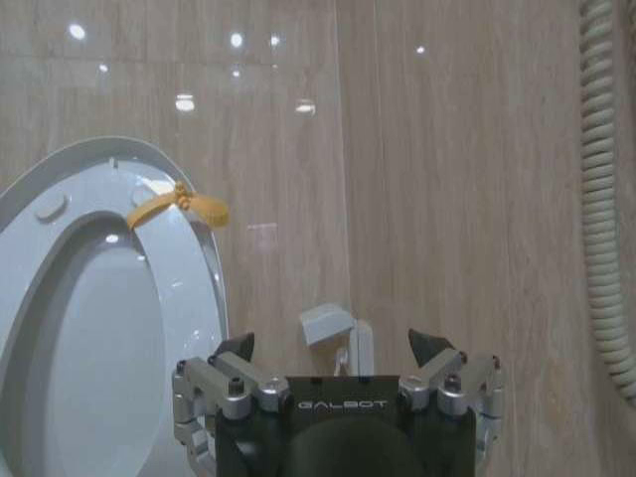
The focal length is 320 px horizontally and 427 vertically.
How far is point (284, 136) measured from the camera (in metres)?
0.856

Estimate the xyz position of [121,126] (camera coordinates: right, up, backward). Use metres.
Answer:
(-0.477, 0.212, -0.766)

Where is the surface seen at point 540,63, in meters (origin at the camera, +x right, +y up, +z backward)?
(0.221, 0.137, -0.322)

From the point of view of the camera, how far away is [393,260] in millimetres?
646

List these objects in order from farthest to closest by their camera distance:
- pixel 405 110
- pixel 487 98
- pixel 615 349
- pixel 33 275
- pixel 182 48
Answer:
pixel 182 48, pixel 405 110, pixel 33 275, pixel 487 98, pixel 615 349

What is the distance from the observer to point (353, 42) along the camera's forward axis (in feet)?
2.714

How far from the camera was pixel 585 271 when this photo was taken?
283 millimetres

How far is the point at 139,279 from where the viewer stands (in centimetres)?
51.5

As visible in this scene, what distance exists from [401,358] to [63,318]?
22.32 inches

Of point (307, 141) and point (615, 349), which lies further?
point (307, 141)

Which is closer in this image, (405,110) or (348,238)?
(405,110)

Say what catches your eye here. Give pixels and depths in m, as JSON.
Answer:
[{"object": "corrugated hose", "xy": [600, 199], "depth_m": 0.269}, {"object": "lid", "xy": [100, 339], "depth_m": 0.488}]

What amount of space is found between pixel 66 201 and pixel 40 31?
482 mm

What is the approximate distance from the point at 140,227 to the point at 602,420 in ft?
1.899

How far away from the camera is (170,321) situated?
0.453 meters

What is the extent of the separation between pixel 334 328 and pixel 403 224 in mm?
233

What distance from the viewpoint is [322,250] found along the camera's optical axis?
2.786ft

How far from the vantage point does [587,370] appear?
0.282 meters
